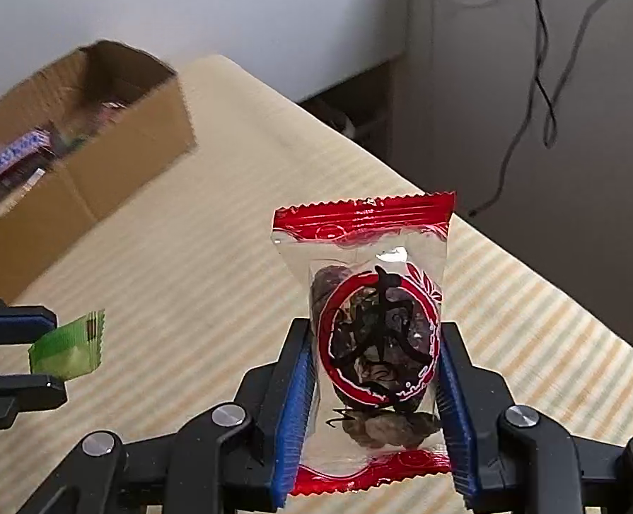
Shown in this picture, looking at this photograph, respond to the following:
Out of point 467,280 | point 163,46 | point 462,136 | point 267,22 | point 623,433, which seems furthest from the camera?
point 462,136

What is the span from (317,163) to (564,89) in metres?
0.34

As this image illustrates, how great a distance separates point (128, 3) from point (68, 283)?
10.83 inches

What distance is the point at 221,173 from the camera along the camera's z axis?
0.982 ft

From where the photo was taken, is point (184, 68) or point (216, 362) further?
point (184, 68)

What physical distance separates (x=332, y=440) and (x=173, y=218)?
210 mm

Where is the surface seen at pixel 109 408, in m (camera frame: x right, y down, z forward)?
(-0.112, 0.082, 0.205)

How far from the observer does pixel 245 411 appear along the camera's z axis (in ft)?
0.27

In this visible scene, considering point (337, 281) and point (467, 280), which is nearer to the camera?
point (337, 281)

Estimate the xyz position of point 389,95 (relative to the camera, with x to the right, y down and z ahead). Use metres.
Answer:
(0.122, -0.279, 0.707)

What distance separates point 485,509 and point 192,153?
306mm

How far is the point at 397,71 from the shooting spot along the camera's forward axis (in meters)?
0.65

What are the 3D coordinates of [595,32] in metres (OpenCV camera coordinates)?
(0.293, -0.237, 0.348)

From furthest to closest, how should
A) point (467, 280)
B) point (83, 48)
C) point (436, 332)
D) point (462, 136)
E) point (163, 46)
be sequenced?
point (462, 136)
point (163, 46)
point (83, 48)
point (467, 280)
point (436, 332)

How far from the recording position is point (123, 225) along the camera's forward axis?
280mm

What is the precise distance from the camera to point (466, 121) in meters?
0.60

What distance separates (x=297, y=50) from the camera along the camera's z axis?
514 millimetres

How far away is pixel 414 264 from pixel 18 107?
395 millimetres

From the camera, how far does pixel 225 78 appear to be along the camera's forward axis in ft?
1.24

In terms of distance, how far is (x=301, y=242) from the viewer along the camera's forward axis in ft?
0.39

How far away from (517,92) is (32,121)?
1.849ft

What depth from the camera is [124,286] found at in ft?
0.82
